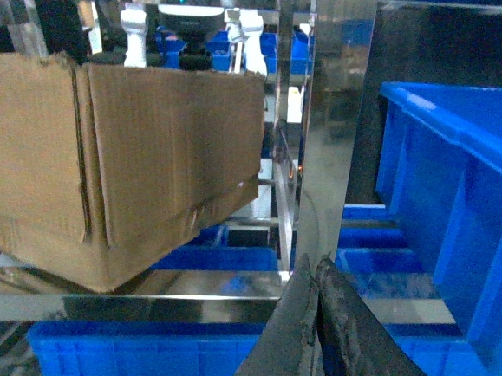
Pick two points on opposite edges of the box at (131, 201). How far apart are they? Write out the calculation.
Real size ≈ 19.4 cm
Endpoints: (131, 67), (131, 278)
Size in the image = 278 - 67 = 211 px
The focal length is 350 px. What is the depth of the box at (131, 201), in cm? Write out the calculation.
Distance = focal length × real size / size in the image = 350 × 19.4 / 211 = 32.2 cm
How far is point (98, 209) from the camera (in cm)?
28.2
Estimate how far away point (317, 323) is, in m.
0.09
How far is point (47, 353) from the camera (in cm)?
54.2
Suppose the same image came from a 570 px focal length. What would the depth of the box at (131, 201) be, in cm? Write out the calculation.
Distance = focal length × real size / size in the image = 570 × 19.4 / 211 = 52.4 cm
